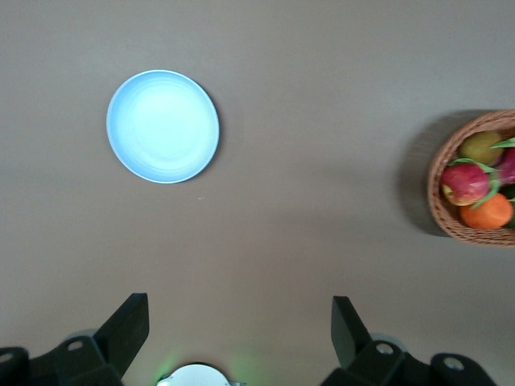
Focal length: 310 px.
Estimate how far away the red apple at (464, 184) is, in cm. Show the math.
Physical size ≈ 6.9 cm
Edges: (463, 163), (466, 204)
Size in pixels = sqrt((466 - 463)^2 + (204 - 163)^2) = 41 px
Depth = focal length * physical size / size in pixels = 310 * 6.9 / 41 = 52.2 cm
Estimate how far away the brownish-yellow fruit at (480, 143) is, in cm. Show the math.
Physical size ≈ 5.2 cm
Edges: (480, 132), (480, 162)
Size in pixels = 162 - 132 = 30 px
Depth = focal length * physical size / size in pixels = 310 * 5.2 / 30 = 53.7 cm
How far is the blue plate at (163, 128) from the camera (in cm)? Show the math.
Physical size ≈ 19.9 cm
Edges: (162, 70), (162, 182)
Size in pixels = 182 - 70 = 112 px
Depth = focal length * physical size / size in pixels = 310 * 19.9 / 112 = 55.1 cm
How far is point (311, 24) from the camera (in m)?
0.537
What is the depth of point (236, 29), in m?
0.539
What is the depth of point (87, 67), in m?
0.554
